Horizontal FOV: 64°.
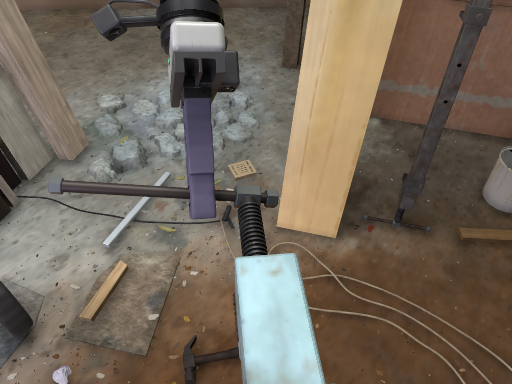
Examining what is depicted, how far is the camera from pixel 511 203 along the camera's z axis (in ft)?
4.804

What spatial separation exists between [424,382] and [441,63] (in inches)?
48.29

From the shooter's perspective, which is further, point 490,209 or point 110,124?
point 110,124

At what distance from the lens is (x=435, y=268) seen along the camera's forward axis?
1319 millimetres

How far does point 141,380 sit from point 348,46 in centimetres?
100.0

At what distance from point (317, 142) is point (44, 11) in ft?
7.344

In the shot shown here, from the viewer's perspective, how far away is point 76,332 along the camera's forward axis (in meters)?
1.123

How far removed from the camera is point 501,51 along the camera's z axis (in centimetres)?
160.1

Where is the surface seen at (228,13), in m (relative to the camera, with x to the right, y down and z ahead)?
(-0.176, -1.140, 2.630)

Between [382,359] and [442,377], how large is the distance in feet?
0.511

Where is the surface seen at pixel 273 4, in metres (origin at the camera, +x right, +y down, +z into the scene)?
(0.115, -1.234, 2.710)

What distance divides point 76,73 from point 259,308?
2.118 m

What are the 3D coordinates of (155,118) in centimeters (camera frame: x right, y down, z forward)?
(-44.1, -32.2, 180.6)

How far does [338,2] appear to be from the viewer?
99.8cm

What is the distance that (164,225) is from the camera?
140.5 centimetres

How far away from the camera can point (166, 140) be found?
1.676 m

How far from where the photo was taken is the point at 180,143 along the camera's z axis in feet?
5.539

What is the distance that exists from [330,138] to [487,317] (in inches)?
27.44

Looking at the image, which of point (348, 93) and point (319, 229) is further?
point (319, 229)

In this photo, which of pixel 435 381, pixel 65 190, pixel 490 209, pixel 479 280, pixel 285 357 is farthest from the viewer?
pixel 490 209

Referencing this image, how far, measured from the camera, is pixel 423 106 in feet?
5.907

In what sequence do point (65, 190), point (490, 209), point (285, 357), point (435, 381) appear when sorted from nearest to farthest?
point (285, 357) < point (65, 190) < point (435, 381) < point (490, 209)
